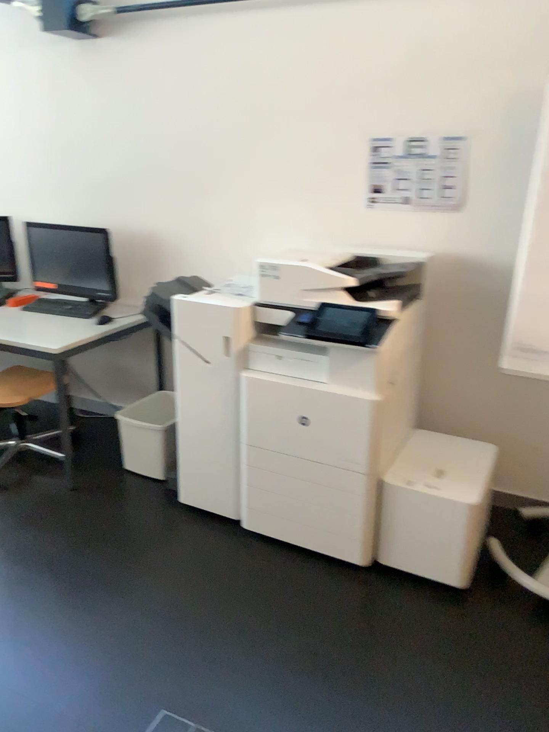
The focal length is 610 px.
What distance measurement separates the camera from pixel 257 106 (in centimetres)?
285

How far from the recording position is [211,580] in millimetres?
2361

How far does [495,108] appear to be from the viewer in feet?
7.87

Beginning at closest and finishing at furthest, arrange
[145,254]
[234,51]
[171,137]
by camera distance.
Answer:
[234,51], [171,137], [145,254]

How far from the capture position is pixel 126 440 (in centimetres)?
338

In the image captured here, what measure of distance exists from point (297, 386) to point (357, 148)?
1.15 metres

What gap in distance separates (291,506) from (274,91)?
1862 mm

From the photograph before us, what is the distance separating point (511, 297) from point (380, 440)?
2.97 ft

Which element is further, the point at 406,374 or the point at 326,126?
the point at 326,126

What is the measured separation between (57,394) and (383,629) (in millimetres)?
1989

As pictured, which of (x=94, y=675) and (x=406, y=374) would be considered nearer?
(x=94, y=675)

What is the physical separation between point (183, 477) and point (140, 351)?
1050mm

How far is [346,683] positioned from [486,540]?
900mm

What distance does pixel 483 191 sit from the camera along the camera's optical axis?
8.22 ft

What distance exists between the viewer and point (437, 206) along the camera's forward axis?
2.61 meters

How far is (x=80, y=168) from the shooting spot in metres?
3.45

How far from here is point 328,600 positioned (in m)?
2.26

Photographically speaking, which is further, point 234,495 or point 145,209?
point 145,209

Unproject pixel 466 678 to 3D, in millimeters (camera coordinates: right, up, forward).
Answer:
(616, -1021, 1937)

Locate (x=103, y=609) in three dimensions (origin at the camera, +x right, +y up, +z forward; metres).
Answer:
(-0.62, -0.91, 2.20)

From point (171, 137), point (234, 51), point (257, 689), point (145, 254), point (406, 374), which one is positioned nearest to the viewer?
point (257, 689)

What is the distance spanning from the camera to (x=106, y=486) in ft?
9.88

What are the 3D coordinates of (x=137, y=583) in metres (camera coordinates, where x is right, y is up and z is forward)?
(-0.52, -0.87, 2.33)
